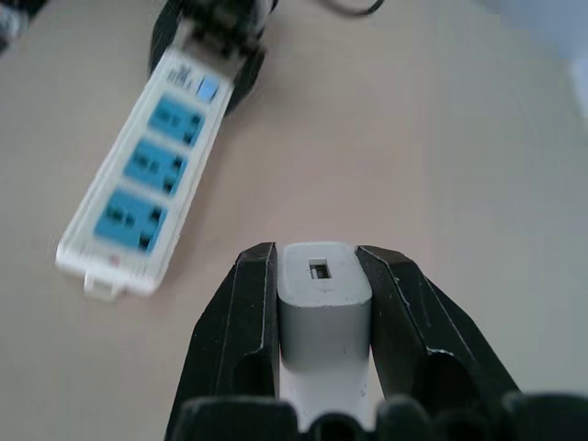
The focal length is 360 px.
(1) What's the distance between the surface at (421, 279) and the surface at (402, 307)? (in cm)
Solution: Around 1.0 cm, point to point.
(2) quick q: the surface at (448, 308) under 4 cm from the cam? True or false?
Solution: False.
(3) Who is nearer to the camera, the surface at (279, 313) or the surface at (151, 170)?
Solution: The surface at (279, 313) sits closer.
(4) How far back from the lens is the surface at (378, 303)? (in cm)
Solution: Roughly 7.9 cm.
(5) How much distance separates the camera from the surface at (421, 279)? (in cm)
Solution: 7.3 cm from the camera.
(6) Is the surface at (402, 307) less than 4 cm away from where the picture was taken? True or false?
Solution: False.
